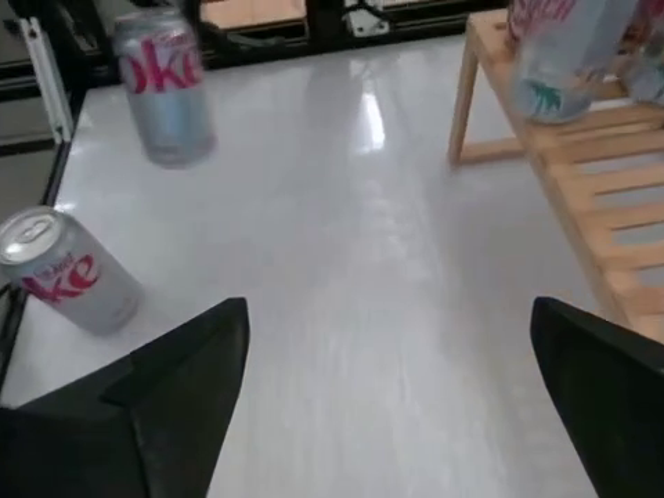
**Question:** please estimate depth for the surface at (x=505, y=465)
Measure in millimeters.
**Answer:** 339 millimeters

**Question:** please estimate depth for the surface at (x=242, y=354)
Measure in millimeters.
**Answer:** 101 millimeters

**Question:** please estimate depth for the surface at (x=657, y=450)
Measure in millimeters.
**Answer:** 68 millimeters

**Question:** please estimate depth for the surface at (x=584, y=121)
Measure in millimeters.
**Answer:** 299 millimeters

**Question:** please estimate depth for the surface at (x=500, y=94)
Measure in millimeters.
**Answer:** 342 millimeters

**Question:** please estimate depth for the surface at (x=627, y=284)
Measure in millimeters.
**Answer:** 233 millimeters

